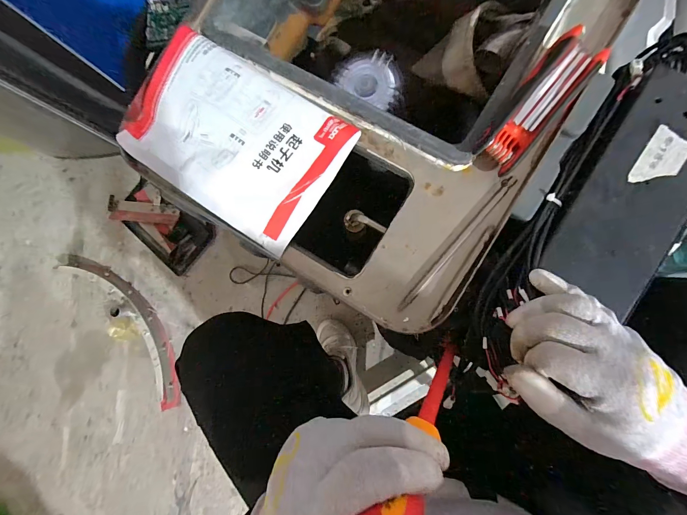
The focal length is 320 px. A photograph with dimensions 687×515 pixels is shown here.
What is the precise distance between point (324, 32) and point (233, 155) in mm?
409

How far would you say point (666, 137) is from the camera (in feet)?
0.856

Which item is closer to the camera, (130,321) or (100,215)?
(130,321)

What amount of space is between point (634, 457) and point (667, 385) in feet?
0.164

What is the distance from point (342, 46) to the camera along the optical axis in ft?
1.574

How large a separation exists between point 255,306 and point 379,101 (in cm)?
71.2

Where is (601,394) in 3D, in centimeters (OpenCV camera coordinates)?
(15.7, 8.3, 19.5)

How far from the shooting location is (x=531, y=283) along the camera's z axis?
10.16 inches

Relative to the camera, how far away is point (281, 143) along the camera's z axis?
0.925 ft

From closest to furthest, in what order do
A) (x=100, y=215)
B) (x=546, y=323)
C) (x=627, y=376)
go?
(x=627, y=376) → (x=546, y=323) → (x=100, y=215)

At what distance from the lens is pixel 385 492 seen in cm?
13.9

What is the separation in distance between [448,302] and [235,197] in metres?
0.208

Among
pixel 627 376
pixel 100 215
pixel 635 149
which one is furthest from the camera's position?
pixel 100 215

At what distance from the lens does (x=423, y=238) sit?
0.286 m

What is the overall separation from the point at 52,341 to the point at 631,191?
1386 millimetres

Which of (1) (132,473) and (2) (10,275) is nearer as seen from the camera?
(1) (132,473)

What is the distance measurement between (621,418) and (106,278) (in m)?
1.127

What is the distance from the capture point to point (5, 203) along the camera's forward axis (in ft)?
3.346

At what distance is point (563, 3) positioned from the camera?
0.274 meters

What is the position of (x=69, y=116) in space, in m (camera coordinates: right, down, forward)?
(-0.702, -0.361, 0.823)

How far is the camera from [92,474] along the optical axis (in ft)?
3.047

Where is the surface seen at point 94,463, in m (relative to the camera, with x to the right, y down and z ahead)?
(-0.721, 0.599, 0.931)

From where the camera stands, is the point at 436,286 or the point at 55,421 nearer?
the point at 436,286
